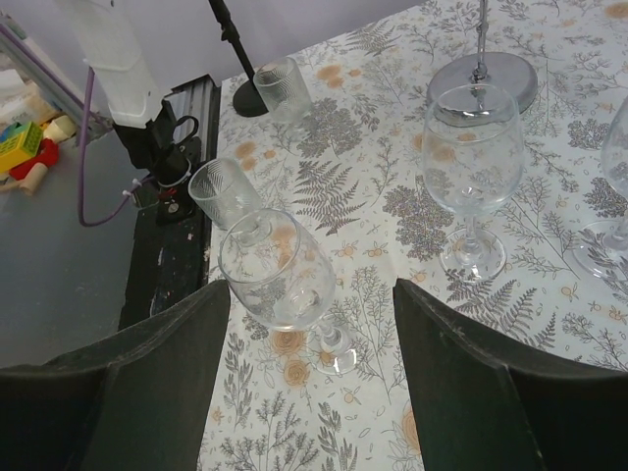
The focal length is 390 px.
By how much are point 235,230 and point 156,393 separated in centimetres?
20.3

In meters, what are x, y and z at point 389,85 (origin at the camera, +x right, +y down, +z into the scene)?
(0.123, -0.254, 0.635)

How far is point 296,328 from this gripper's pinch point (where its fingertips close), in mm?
154

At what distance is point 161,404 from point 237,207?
397 mm

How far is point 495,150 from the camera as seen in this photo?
263 millimetres

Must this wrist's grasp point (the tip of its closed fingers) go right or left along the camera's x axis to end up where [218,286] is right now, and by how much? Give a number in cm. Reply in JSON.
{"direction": "left", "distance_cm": 3.3}

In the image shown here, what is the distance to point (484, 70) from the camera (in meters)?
0.53

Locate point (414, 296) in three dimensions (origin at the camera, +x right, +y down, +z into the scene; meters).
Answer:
(0.032, 0.018, 0.123)

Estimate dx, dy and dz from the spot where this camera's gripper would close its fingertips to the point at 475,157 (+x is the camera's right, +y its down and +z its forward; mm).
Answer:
(114, -77, 119)

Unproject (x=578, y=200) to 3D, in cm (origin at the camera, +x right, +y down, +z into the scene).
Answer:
(28.9, -4.3, 41.8)

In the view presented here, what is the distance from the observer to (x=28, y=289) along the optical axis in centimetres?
64.6

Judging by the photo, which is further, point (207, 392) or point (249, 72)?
point (249, 72)

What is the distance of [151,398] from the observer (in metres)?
0.08

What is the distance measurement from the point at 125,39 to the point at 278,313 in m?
0.41

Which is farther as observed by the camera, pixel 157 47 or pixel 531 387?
pixel 157 47

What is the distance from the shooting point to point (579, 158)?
446 mm

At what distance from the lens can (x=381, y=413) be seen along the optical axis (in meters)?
0.36

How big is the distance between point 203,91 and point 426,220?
60.6 centimetres

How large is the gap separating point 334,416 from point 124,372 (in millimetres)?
345

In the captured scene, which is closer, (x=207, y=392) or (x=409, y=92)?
(x=207, y=392)

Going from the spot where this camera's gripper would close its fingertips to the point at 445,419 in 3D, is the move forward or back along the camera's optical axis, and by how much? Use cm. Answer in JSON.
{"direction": "back", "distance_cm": 5.7}

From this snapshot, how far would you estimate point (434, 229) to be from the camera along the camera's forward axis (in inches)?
17.97

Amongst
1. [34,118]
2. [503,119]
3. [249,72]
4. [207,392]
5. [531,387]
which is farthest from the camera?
[34,118]

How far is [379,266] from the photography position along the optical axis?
452 mm

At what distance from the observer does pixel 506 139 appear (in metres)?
0.26

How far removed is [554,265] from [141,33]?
834mm

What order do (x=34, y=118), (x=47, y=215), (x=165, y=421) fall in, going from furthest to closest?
(x=34, y=118)
(x=47, y=215)
(x=165, y=421)
